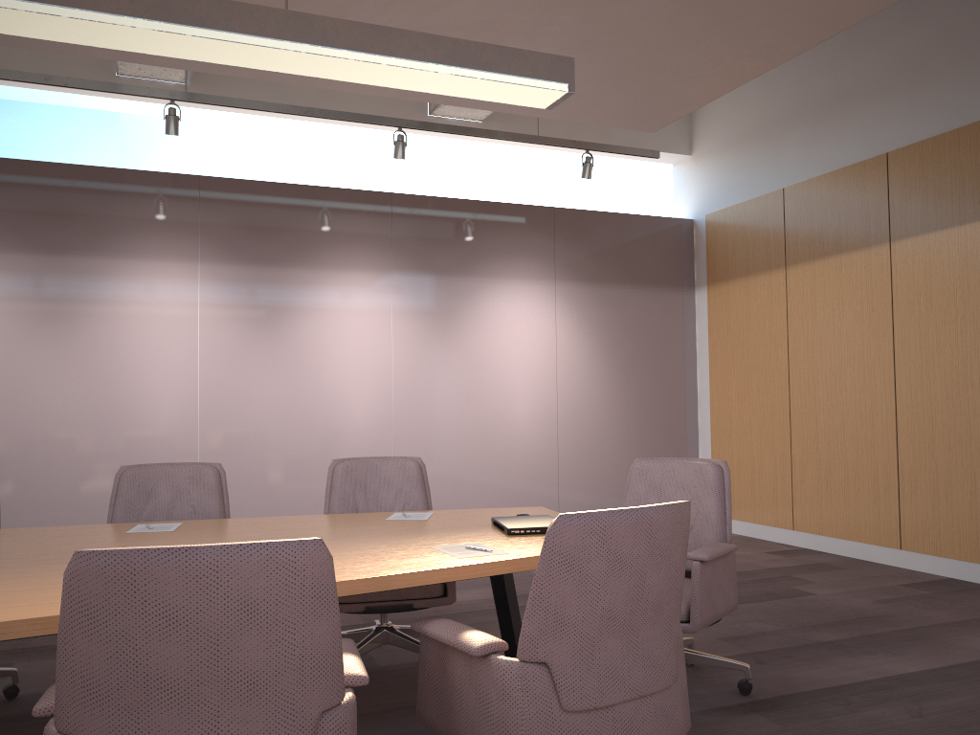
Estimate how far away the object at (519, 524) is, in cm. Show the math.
Endpoints: (491, 520), (554, 518)
Real size ~ 23.2 cm
Size in the image = sqrt((554 - 491)**2 + (520 - 518)**2) = 63 px
Focal length ~ 850 px
Depth = focal length * real size / size in the image = 850 * 23.2 / 63 = 313.0 cm
